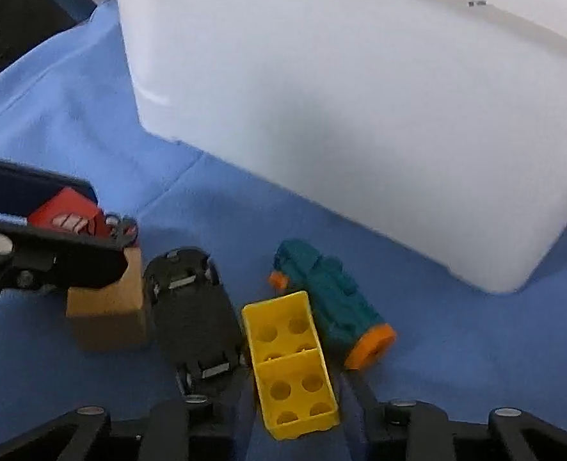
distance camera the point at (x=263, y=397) It's about 13.7 cm away.
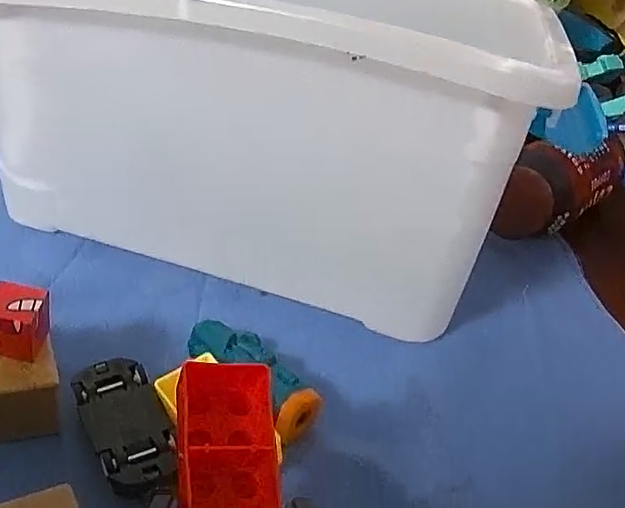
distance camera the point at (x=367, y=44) It's about 21.2 cm away.
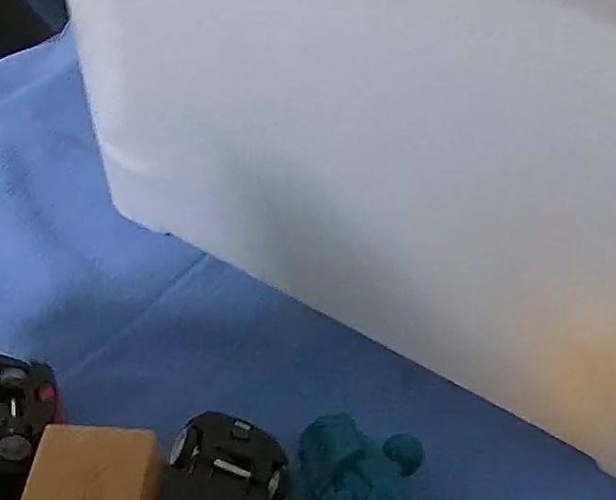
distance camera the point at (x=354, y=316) It's about 21.1 cm away.
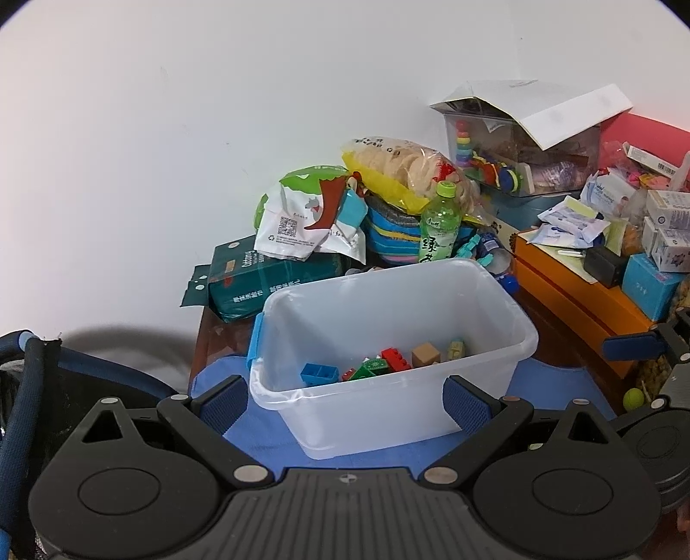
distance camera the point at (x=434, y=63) It's about 58.8 cm away.
